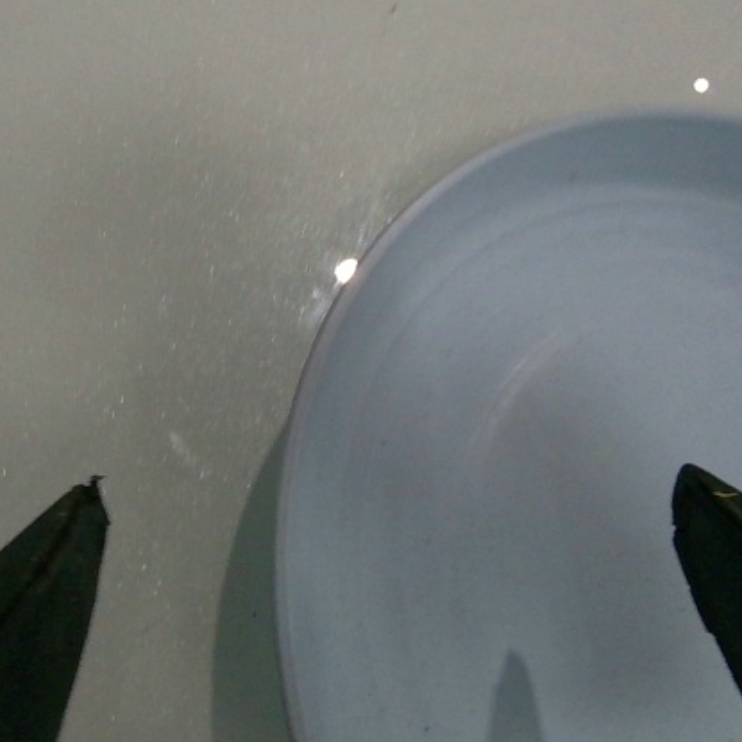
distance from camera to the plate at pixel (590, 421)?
Around 16.3 centimetres.
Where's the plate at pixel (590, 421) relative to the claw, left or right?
Going by the photo, right.
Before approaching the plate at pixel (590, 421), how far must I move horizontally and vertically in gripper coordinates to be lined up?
The gripper should go 5.7 centimetres to the right and 3.1 centimetres down.
